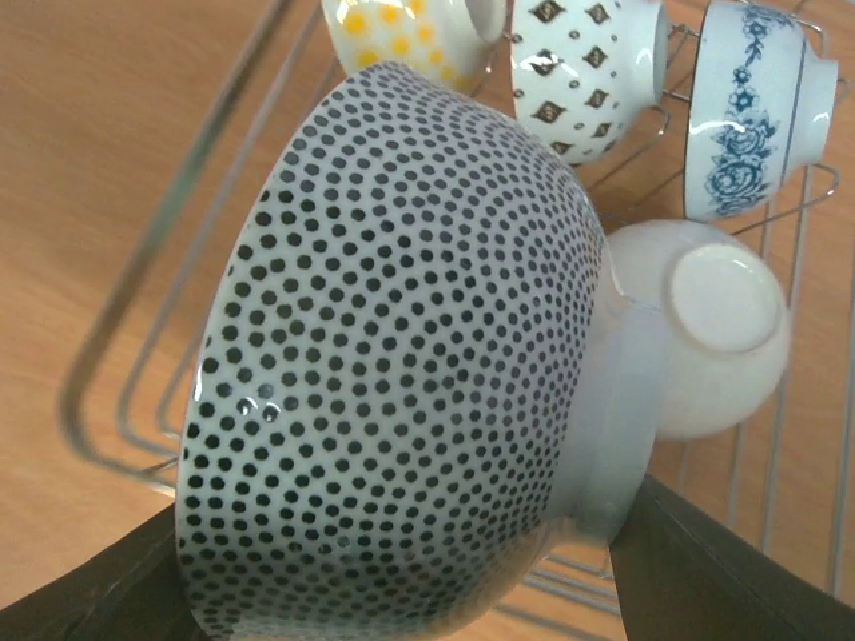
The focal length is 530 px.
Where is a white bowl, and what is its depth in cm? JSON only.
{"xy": [762, 110], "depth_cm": 23.2}
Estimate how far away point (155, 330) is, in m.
0.293
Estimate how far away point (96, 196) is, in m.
0.314
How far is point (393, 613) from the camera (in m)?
0.069
